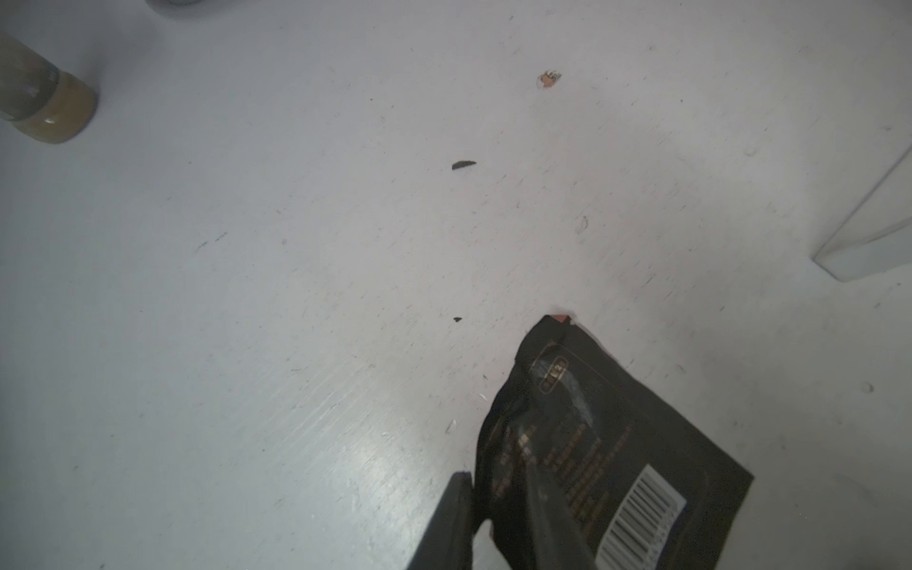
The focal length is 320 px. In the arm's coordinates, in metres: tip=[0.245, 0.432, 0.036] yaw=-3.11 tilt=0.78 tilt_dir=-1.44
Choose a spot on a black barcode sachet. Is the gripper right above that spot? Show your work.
Black barcode sachet: at (616, 445)
Going straight down, the gripper lands at: (487, 467)
Gap right in the picture ≈ 0.044 m
Gap up in the picture ≈ 0.009 m
Picture right, in the arm's axes = (cos(yaw), sin(yaw)) = (cos(-3.11), sin(-3.11)) = (-1.000, -0.032)
Picture up, in the arm's axes = (-sin(yaw), cos(yaw)) = (0.032, -1.000)
Move = gap right × picture right + gap up × picture up = 0.044 × (-1.000, -0.032) + 0.009 × (0.032, -1.000) = (-0.044, -0.010) m
Goal = tip + move = (0.245, 0.432) + (-0.044, -0.010) = (0.201, 0.422) m
Length of the move = √((-0.044)² + (-0.010)²) = 0.045 m
Lined up (within 0.02 m)? 0.045 ≥ 0.02, so no
